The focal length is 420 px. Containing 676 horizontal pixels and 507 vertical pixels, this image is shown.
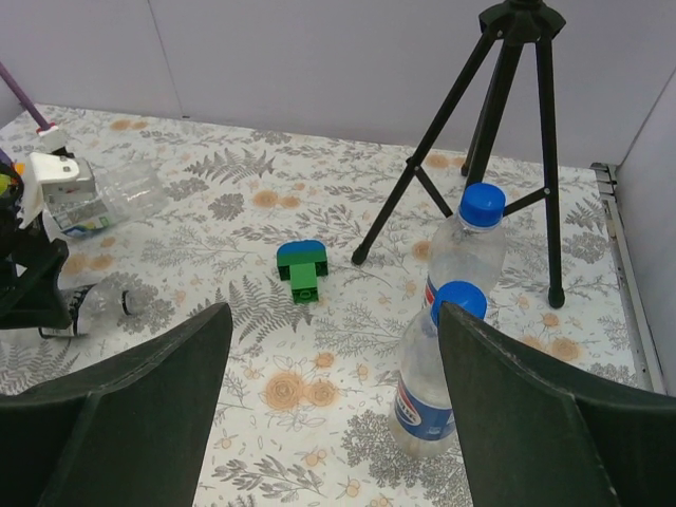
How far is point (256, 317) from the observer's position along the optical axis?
1.685 feet

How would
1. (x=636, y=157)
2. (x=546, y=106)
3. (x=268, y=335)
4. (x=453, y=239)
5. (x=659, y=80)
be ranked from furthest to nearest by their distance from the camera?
(x=636, y=157)
(x=659, y=80)
(x=268, y=335)
(x=546, y=106)
(x=453, y=239)

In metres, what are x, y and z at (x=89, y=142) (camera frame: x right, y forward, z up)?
(-0.469, 0.774, 0.219)

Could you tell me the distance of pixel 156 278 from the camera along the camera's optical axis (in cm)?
55.9

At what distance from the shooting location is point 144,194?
0.616 metres

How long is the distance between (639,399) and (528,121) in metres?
0.689

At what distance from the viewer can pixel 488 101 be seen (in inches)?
16.67

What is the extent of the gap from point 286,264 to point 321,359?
12.8 cm

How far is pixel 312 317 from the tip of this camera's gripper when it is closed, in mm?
367

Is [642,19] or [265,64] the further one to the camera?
[265,64]

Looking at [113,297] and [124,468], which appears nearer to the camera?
[124,468]

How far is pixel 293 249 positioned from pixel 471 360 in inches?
17.31

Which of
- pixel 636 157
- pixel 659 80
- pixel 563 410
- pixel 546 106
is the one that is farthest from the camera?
pixel 636 157

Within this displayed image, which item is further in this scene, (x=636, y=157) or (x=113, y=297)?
(x=636, y=157)

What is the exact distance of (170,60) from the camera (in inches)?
28.78

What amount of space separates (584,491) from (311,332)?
1.451 feet

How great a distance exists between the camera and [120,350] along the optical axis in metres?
0.492

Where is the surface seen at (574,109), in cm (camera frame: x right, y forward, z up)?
(36.1, 62.9, 22.8)

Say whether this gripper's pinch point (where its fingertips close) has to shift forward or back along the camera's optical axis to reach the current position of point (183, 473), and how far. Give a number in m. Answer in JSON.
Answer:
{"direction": "back", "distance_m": 0.045}

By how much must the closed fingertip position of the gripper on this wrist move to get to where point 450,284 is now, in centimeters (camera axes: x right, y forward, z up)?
(6.7, 9.4, 0.4)

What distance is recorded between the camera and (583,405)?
0.061 metres

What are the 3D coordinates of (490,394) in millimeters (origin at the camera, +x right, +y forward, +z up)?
(36, 97, -32)

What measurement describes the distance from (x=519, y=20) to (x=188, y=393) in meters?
0.369

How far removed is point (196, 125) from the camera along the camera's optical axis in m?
0.797

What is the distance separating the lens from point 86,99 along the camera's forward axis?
2.765ft

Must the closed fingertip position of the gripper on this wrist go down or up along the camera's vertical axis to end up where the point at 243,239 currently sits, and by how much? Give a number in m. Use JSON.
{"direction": "up", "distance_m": 0.046}

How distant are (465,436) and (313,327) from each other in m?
0.391
